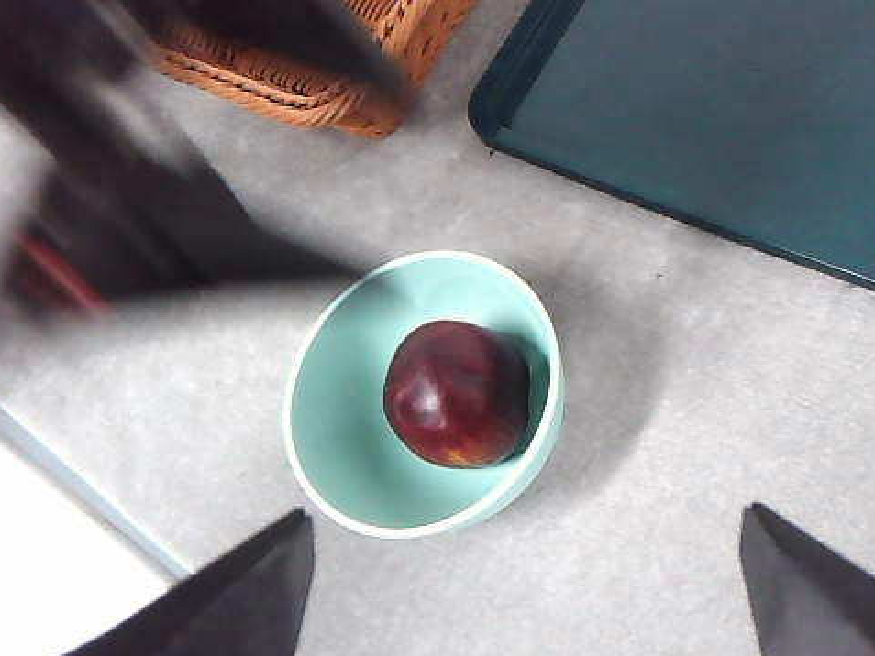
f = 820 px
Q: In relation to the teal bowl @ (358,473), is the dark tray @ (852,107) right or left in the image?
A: right
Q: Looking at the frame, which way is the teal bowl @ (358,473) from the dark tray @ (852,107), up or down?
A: down
